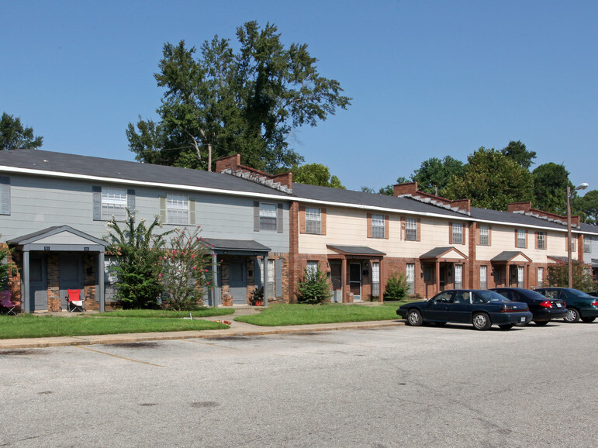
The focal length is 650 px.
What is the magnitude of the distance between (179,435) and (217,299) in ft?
72.9

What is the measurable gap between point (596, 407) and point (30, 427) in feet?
23.0

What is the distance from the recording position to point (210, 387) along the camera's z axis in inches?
382

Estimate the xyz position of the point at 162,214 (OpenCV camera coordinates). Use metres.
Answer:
(-5.72, -0.41, 26.84)

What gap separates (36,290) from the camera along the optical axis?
23.0 meters

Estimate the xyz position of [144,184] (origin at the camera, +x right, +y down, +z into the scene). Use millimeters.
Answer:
(-6254, -1587, 25915)

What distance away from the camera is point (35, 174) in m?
23.1

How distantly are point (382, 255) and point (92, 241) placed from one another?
1711 centimetres

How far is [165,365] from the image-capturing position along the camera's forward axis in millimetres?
12029

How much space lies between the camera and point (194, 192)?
28072 millimetres

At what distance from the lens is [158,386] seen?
385 inches

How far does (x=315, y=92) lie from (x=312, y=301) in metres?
29.1

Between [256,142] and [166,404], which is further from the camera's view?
[256,142]

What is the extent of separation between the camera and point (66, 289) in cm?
2381

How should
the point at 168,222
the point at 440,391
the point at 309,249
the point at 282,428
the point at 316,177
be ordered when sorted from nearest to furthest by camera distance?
1. the point at 282,428
2. the point at 440,391
3. the point at 168,222
4. the point at 309,249
5. the point at 316,177

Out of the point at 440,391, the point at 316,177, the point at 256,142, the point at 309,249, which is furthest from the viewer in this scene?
the point at 316,177

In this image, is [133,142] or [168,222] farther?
[133,142]

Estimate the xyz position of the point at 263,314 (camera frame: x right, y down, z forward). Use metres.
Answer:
(-1.30, 3.28, 23.45)

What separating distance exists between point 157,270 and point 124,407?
52.3ft

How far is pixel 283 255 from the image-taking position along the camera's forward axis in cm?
3191

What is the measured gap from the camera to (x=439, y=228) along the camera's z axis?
41675 mm

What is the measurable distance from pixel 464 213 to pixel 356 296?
12.5 metres

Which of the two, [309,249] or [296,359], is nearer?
[296,359]
